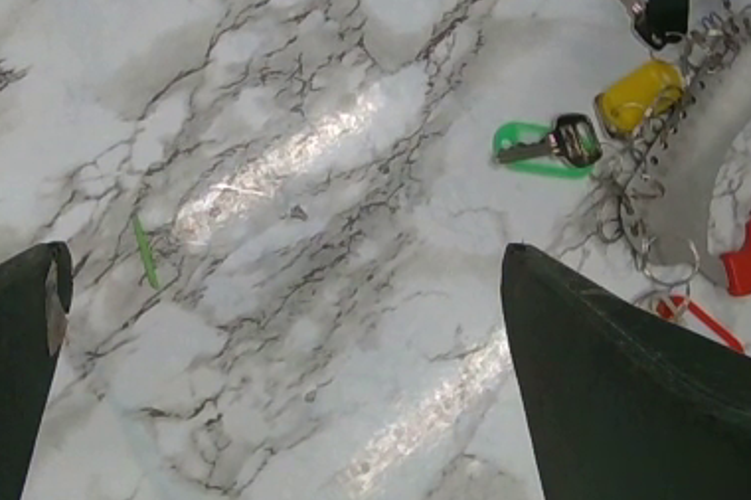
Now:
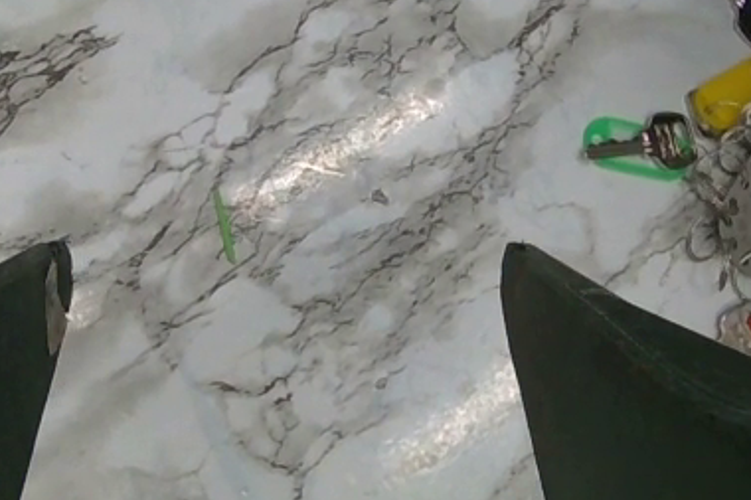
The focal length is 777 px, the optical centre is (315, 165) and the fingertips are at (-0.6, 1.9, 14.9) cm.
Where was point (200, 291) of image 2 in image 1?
[124, 318]
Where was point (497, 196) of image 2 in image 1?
[413, 205]
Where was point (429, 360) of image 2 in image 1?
[357, 370]
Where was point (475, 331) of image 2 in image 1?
[399, 338]
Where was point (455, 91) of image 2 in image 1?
[367, 105]
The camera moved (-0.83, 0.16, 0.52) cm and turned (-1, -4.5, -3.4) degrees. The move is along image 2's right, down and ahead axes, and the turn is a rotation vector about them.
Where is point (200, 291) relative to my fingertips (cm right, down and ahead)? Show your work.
Same point in image 1: (124, 318)
Lens distortion: small
Without the rotation = (124, 318) rotated by (1, 4.5, 3.4) degrees = (180, 292)
Shift in x = 180 - 200 = -20 px
Pixels from centre = 180 - 315 = -135 px
Depth = (focal length × move right - pixels from centre × move ahead) / shift = (777 × (-0.83) - (-135) × 0.52) / (-20) = (-644.91 - (-70.2)) / (-20) = -574.71 / (-20) = 28.7 cm
Right of the camera = (x - centre x) × depth / focal length = (200 - 315) × 28.7 / 777 = -4.2 cm
Down from the camera = (y - centre y) × depth / focal length = (291 - 165) × 28.7 / 777 = 4.7 cm
Offset = (right, down, depth) - fingertips = (-4.2, 4.7, 28.7) - (-0.6, 1.9, 14.9) = (-3.6, 2.8, 13.8) cm
Would closing now pinch that exact spot? no
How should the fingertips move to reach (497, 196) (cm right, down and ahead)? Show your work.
Same point in image 1: (413, 205)
Lens distortion: small
Without the rotation = (413, 205) rotated by (1, 4.5, 3.4) degrees = (473, 199)
Shift in x = 473 - 497 = -24 px
Pixels from centre = 473 - 315 = 158 px
Depth = (focal length × move right - pixels from centre × move ahead) / shift = (777 × (-0.83) - 158 × 0.52) / (-24) = (-644.91 - 82.16) / (-24) = -727.07 / (-24) = 30.3 cm
Right of the camera = (x - centre x) × depth / focal length = (497 - 315) × 30.3 / 777 = 7.1 cm
Down from the camera = (y - centre y) × depth / focal length = (196 - 165) × 30.3 / 777 = 1.2 cm
Offset = (right, down, depth) - fingertips = (7.1, 1.2, 30.3) - (-0.6, 1.9, 14.9) = (7.7, -0.7, 15.4) cm
Would closing now pinch that exact spot? no
